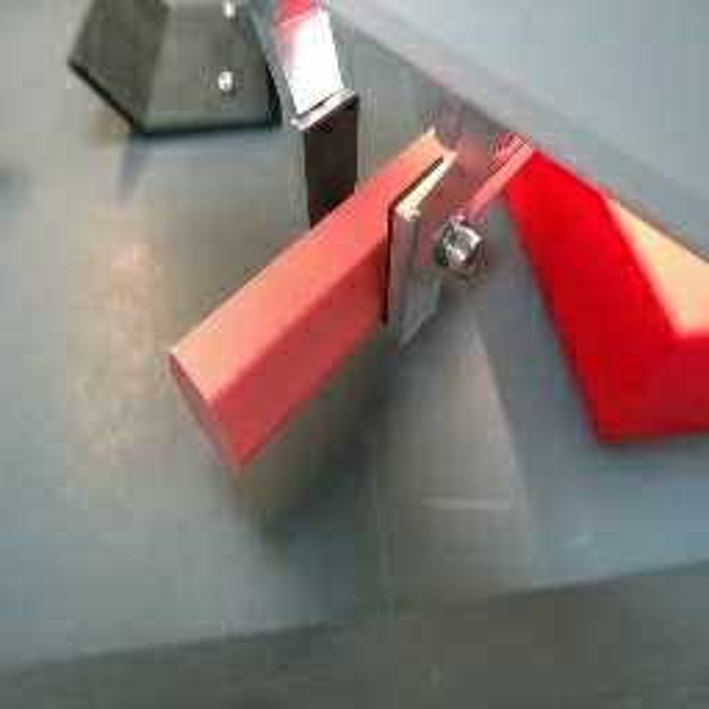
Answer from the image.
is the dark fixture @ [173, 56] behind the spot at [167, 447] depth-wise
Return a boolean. True
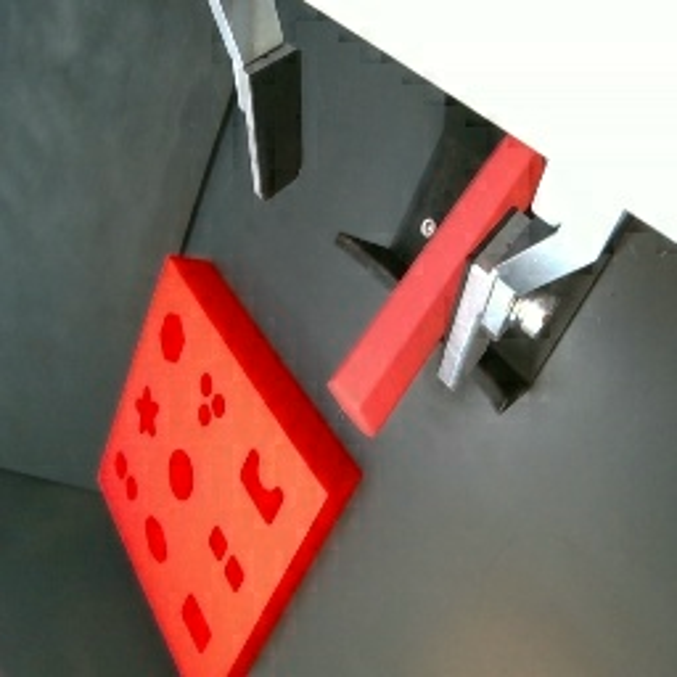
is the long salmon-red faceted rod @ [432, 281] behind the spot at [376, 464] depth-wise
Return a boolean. False
